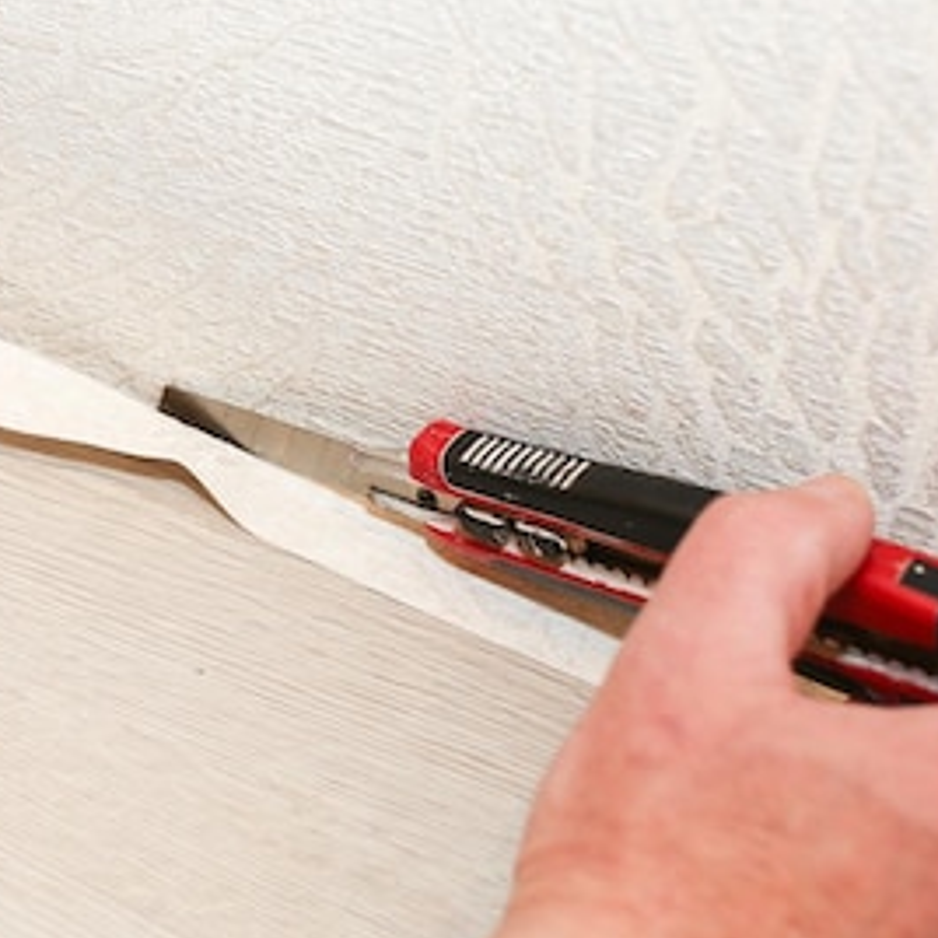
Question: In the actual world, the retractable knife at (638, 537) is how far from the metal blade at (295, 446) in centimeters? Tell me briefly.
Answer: About 9.3 centimeters, straight-line.

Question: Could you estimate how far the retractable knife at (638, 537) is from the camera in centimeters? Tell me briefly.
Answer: About 44.7 centimeters.

